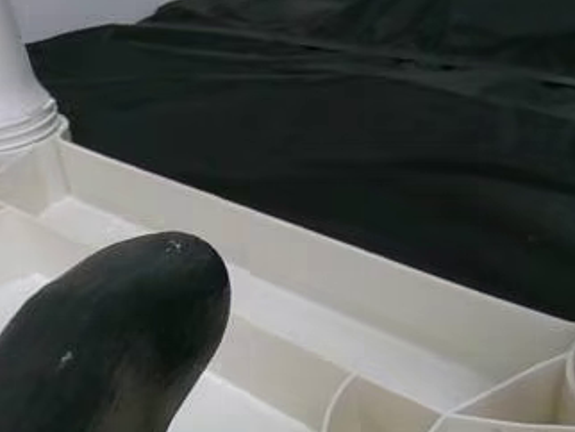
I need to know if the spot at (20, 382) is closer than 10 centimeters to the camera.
Yes.
